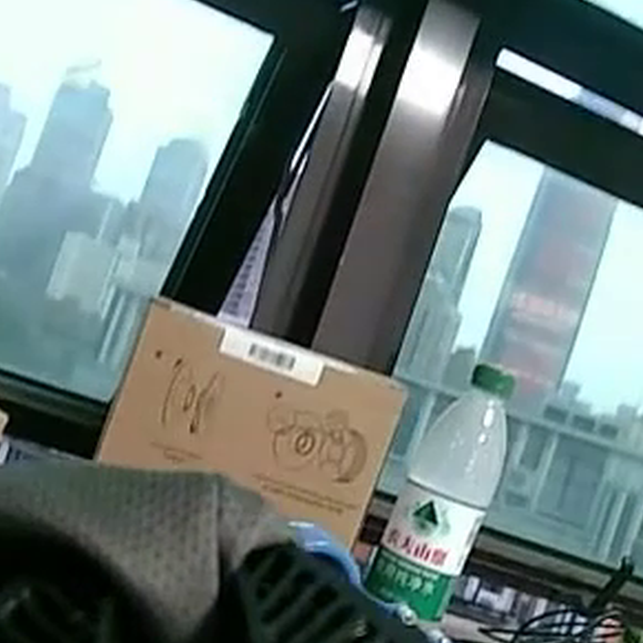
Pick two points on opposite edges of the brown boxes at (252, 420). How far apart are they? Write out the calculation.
Real size ≈ 18.6 cm
Opposite edges: (123, 376), (382, 466)
Size in pixels = sqrt((382 - 123)^2 + (466 - 376)^2) = 274 px
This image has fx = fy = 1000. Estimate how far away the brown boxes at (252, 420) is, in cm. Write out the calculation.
Distance from the camera = focal length * real size / size in pixels = 1000 * 18.6 / 274 = 67.9 cm
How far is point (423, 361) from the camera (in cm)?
98.3
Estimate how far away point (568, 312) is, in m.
1.007
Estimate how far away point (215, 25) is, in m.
0.875
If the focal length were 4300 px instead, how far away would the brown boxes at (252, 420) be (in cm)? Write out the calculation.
Distance from the camera = focal length * real size / size in pixels = 4300 * 18.6 / 274 = 291.9 cm
